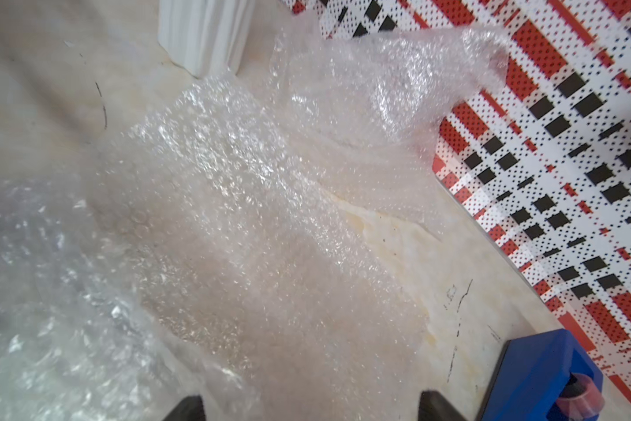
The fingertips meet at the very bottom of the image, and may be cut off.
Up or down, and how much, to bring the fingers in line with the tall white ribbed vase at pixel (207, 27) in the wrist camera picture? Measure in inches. up by 5.4 inches
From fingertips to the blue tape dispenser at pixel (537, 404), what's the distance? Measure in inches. 10.7 inches
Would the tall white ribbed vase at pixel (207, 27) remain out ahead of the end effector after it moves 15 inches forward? no
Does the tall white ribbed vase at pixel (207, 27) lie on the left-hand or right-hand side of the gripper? left
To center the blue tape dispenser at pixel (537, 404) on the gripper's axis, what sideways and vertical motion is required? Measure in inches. right by 7.9 inches / down by 5.5 inches
